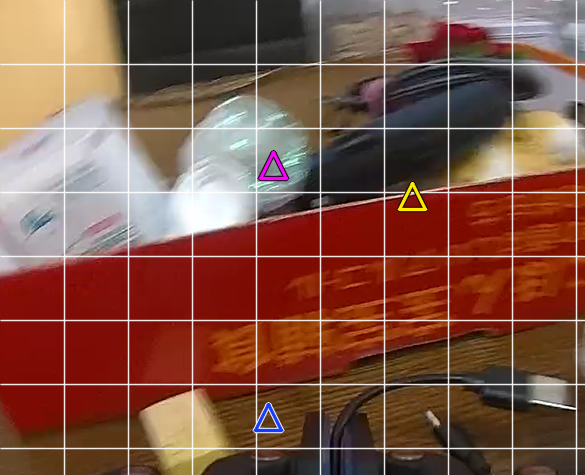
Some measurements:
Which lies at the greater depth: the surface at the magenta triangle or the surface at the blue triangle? The surface at the magenta triangle
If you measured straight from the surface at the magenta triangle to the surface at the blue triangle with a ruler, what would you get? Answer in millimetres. Approximately 145 millimetres
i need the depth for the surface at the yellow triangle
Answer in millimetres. Approximately 188 millimetres
